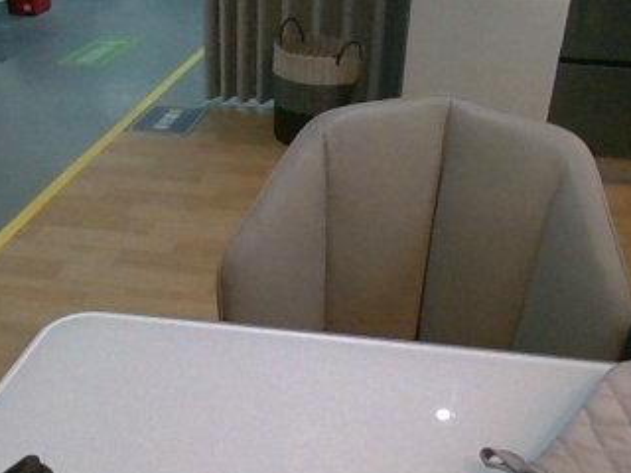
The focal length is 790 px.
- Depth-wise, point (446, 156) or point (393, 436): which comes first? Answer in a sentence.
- Point (393, 436) sits closer.
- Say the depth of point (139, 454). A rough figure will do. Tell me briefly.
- Around 617 millimetres.
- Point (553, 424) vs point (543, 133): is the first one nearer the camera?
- Yep
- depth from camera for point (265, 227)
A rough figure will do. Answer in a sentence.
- The depth is 886 millimetres.
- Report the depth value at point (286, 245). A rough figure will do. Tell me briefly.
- Estimated at 893 millimetres.
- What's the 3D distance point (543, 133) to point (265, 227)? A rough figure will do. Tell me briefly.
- roughly 316 millimetres
